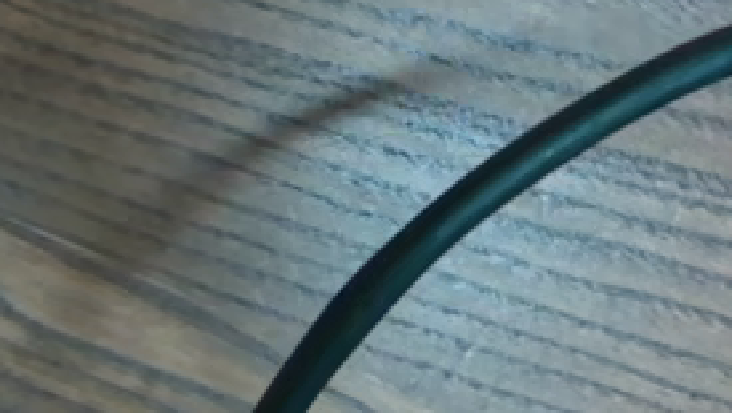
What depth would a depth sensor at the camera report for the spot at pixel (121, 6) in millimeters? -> 142 mm
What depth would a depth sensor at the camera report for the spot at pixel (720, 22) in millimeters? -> 163 mm
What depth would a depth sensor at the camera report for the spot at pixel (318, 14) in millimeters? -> 148 mm
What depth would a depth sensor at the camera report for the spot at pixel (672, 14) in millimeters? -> 161 mm
